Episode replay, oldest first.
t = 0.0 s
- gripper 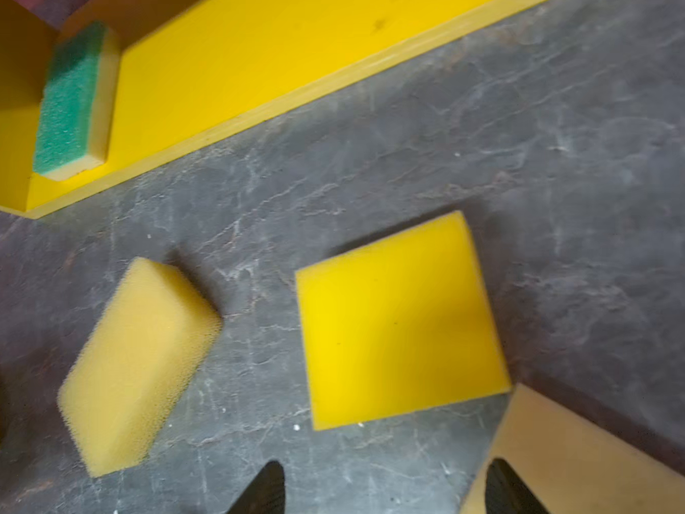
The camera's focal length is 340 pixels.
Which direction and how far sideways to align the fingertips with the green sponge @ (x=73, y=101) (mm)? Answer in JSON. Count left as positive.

{"left_mm": 242}

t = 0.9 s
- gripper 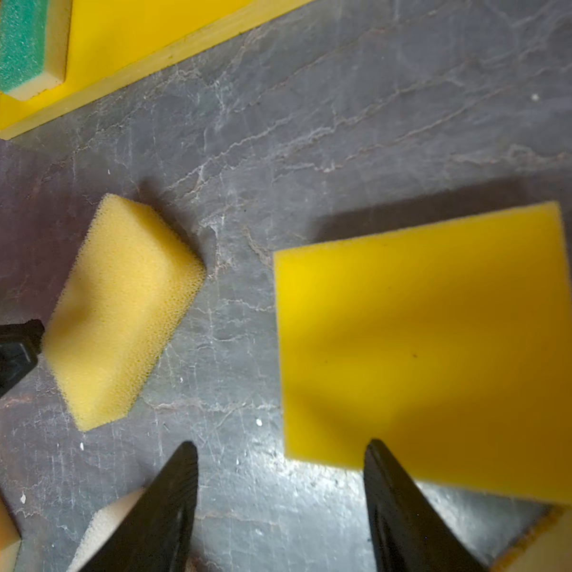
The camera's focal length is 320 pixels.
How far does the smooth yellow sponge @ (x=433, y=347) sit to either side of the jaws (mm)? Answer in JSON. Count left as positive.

{"left_mm": -47}

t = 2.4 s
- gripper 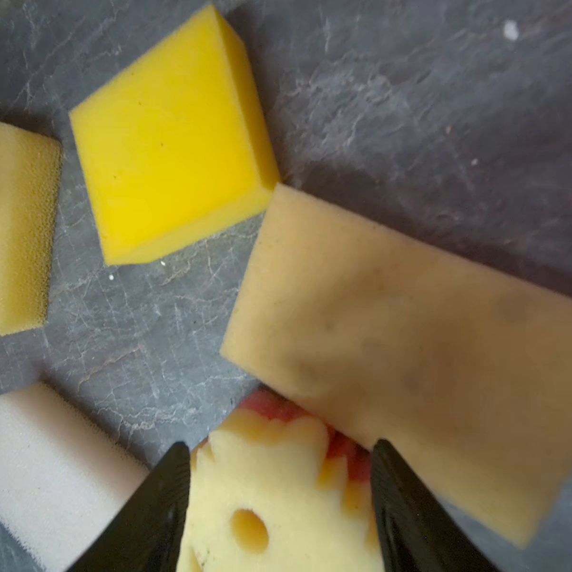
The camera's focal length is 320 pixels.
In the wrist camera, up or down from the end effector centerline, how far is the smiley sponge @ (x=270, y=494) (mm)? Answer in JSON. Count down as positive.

{"down_mm": 26}

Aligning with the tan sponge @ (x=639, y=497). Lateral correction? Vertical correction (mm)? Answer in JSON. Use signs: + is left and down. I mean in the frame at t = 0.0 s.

{"left_mm": -83, "down_mm": 16}

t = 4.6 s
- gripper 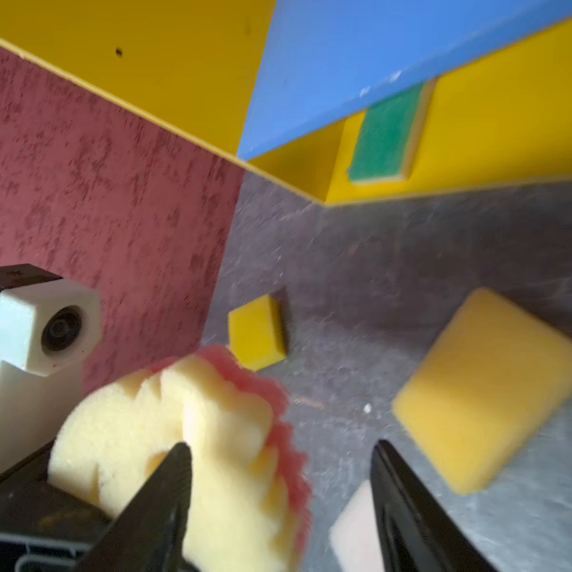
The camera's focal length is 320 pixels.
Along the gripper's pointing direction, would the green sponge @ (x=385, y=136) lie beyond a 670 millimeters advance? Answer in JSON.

{"result": false}

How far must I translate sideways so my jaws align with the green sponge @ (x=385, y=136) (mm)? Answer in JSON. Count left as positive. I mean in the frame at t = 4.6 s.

{"left_mm": -116}

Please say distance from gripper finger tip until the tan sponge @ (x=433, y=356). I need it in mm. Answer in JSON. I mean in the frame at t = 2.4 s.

{"result_mm": 58}

